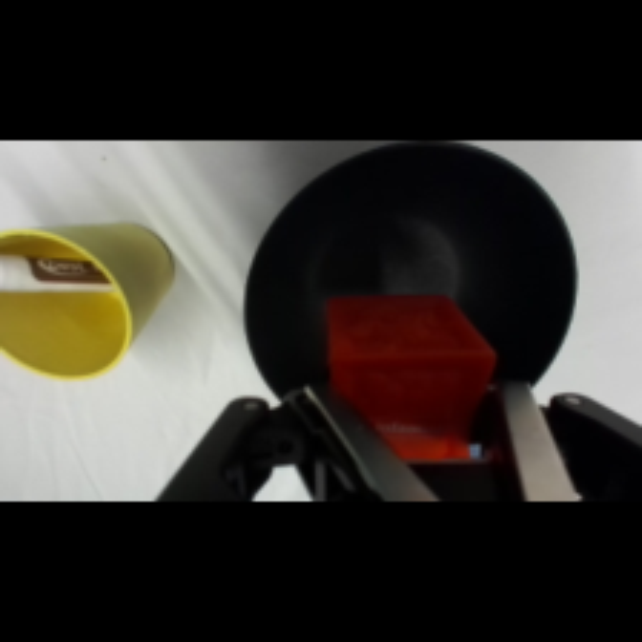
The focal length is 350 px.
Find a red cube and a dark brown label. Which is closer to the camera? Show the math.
Red cube: at (408, 359), depth ≈ 10.9 cm
Dark brown label: at (55, 267), depth ≈ 20.1 cm
Depths: 10.9 < 20.1
Closer to the camera: red cube
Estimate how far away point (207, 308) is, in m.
0.255
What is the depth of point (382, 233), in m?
0.230
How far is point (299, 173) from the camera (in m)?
0.218
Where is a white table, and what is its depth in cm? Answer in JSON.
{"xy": [173, 431], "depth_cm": 30.1}
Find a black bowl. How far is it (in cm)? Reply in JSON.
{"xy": [288, 273], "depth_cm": 21.8}
